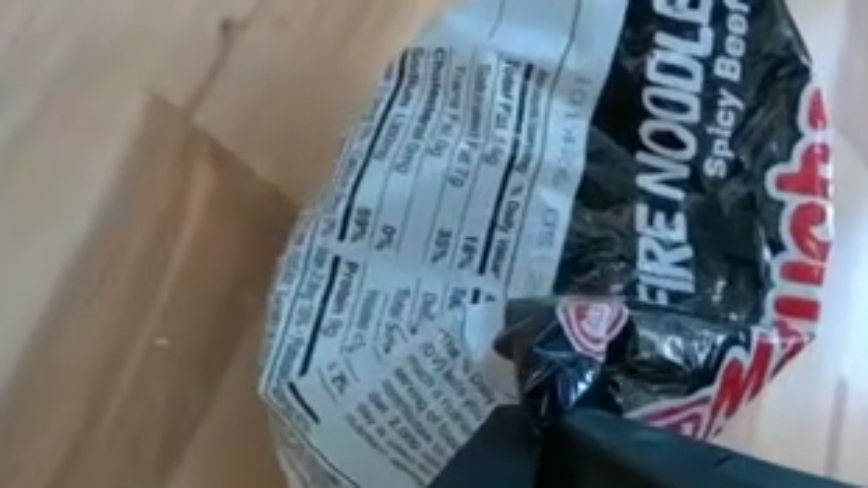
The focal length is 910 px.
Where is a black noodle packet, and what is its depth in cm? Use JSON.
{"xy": [559, 255], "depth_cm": 12.8}
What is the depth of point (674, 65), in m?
0.14
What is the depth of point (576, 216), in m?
0.13
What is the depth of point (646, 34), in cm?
13.7
